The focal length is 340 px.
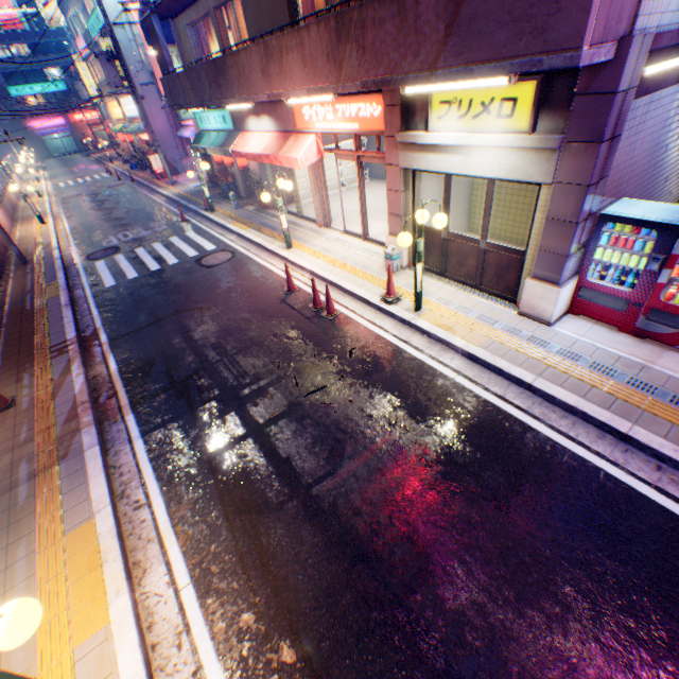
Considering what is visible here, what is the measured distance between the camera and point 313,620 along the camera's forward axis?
3.75 meters

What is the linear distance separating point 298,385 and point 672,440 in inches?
226

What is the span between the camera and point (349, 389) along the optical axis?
6434 millimetres

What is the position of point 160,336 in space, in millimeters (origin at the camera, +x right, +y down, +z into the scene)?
(-4620, -69, 8773)

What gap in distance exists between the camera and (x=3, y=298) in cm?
1150

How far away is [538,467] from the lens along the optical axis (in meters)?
4.79

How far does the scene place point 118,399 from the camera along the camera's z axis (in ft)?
23.2

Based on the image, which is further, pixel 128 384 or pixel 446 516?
pixel 128 384

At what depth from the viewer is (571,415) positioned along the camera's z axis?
535 cm

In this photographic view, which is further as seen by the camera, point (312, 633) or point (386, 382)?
point (386, 382)

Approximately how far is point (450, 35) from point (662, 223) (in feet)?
14.0

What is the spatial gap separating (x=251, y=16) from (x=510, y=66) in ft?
32.2

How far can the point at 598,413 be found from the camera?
16.7 ft

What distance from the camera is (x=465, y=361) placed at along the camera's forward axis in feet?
21.7

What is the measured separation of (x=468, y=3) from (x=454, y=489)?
664 cm

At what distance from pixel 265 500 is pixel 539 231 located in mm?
6558

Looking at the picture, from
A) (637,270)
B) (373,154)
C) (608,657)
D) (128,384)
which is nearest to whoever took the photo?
(608,657)

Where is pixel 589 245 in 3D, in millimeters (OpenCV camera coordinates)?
(4505, -1693, 6121)

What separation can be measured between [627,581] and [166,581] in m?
5.32

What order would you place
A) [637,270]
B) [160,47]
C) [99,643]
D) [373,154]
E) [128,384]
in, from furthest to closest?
[160,47] → [373,154] → [128,384] → [637,270] → [99,643]

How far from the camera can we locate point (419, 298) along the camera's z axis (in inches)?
300

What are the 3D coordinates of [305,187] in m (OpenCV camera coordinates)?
(-1.62, -7.15, 15.94)

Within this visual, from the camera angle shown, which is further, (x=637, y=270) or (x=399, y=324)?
(x=399, y=324)
